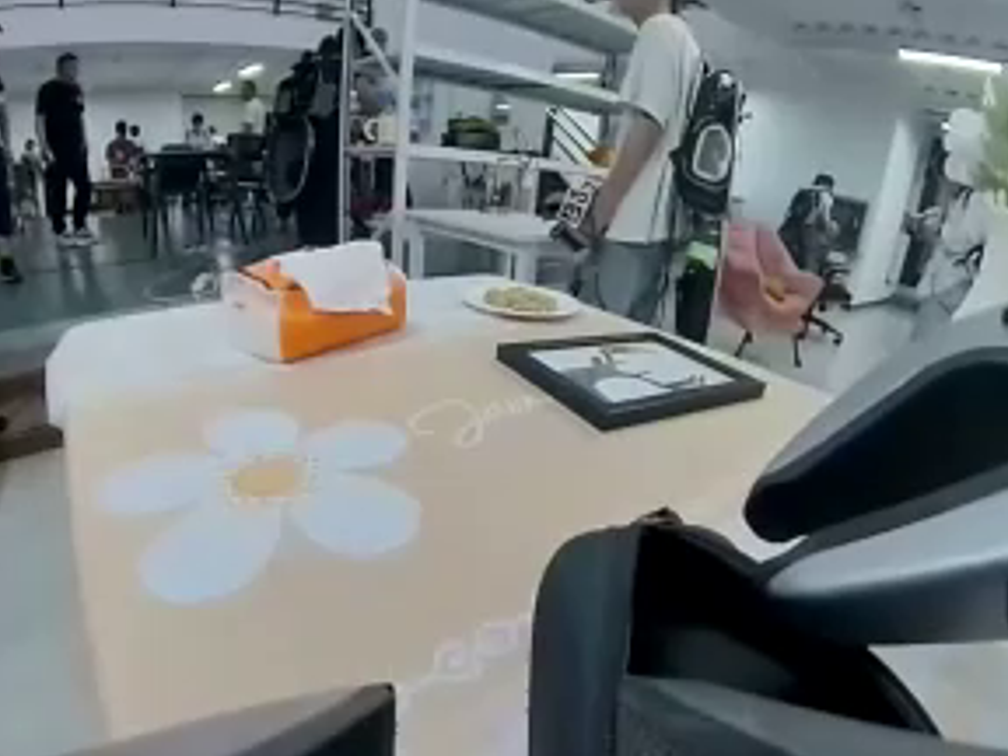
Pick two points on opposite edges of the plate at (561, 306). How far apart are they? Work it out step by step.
Actual size ≈ 14.7 cm
Edge pixels: (467, 302), (579, 302)
Size in pixels = 579 − 467 = 112 px
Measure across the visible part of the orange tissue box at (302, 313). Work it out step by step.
Actual size ≈ 16.3 cm
Edge pixels: (228, 307), (402, 322)
Size in pixels = √((402 − 228)² + (322 − 307)²) = 175 px
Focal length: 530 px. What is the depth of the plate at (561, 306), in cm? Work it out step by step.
Distance = focal length × actual size / size in pixels = 530 × 14.7 / 112 = 69.6 cm
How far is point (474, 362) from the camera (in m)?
0.471
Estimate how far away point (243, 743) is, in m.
0.064
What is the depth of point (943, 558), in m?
0.094
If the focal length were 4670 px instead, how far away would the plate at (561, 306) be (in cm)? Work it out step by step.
Distance = focal length × actual size / size in pixels = 4670 × 14.7 / 112 = 612.9 cm
